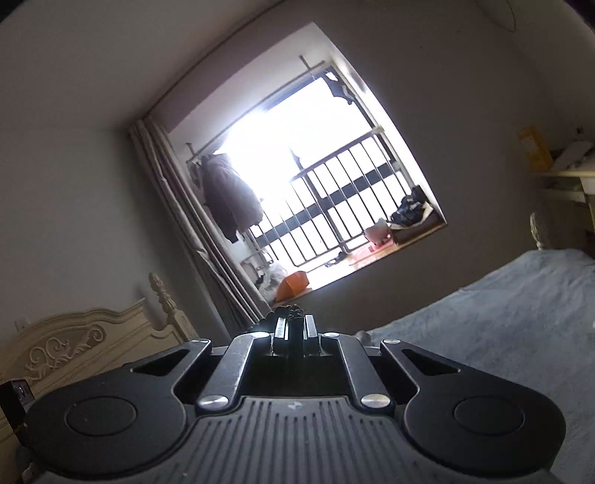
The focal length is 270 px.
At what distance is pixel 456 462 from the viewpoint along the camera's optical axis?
3.6 cm

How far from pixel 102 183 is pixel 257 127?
1331mm

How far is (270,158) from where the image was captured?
2235mm

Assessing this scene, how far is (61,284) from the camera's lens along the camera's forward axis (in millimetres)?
1104

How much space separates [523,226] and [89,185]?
274.3 cm

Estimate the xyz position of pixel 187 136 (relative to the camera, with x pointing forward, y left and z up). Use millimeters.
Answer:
(2002, 880, 967)

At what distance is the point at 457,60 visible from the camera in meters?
1.117

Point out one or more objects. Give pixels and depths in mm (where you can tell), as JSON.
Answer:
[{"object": "blue-grey cover", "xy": [502, 317], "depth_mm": 667}, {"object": "black garment", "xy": [288, 311]}]

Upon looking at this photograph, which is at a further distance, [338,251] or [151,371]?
[338,251]

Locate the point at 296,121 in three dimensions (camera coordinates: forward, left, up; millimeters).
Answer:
(2093, -3, 1090)

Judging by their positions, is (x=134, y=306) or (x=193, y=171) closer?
(x=134, y=306)

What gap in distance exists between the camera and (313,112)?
6.678 ft

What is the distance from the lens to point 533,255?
0.796 meters

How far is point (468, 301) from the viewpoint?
2.872ft

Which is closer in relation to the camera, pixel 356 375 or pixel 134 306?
pixel 356 375

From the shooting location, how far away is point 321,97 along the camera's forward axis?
197.2cm

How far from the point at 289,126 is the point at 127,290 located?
1722mm

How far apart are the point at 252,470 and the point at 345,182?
2.280 m
